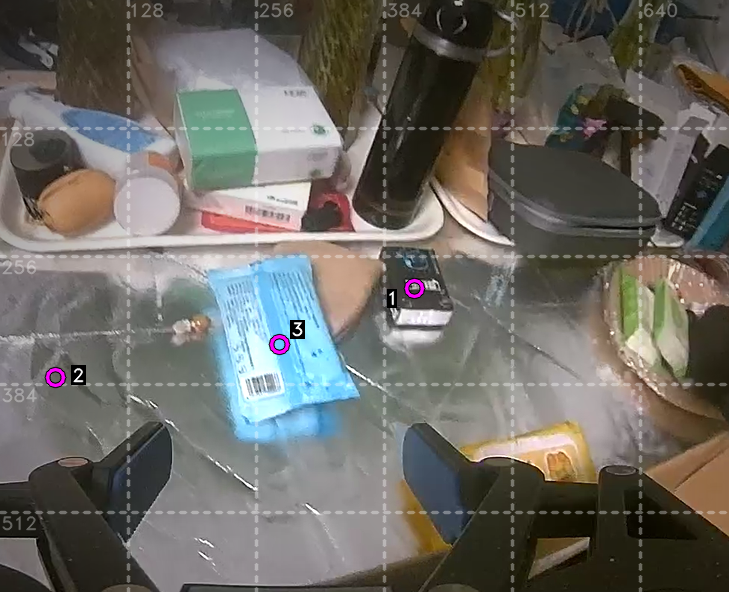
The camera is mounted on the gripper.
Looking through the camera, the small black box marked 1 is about 460 millimetres away.
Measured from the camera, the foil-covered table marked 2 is 335 millimetres away.
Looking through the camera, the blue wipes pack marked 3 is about 379 millimetres away.
